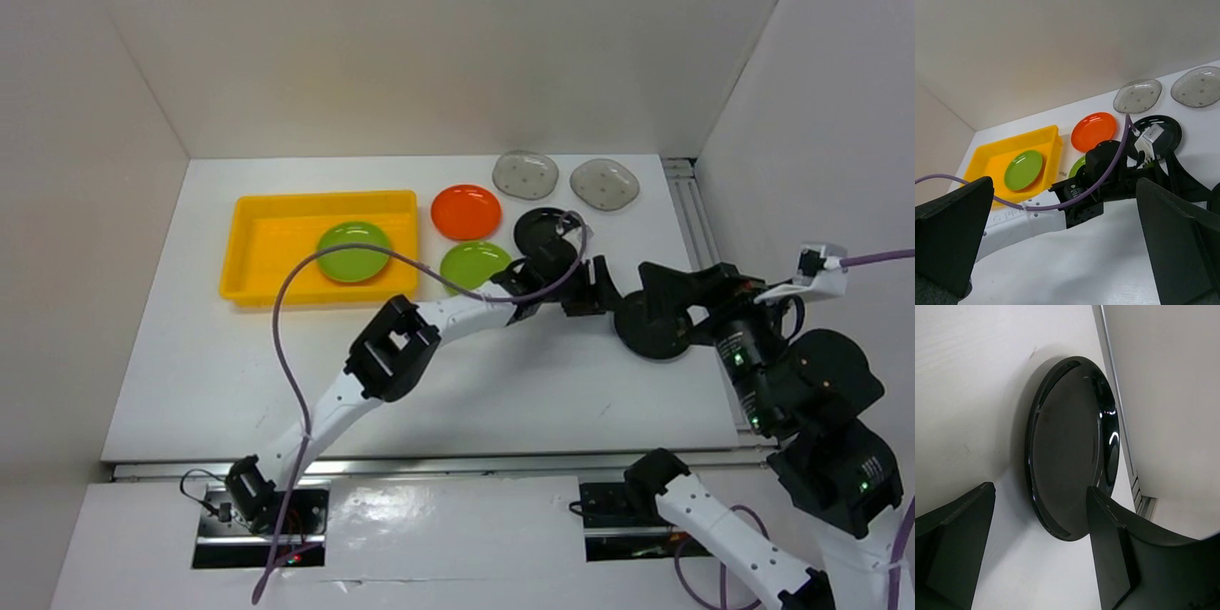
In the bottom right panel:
**Question:** How far to the left or right of where the gripper is pointing is the black plate at 1071,451, in meters?
**Answer:** 0.025 meters right

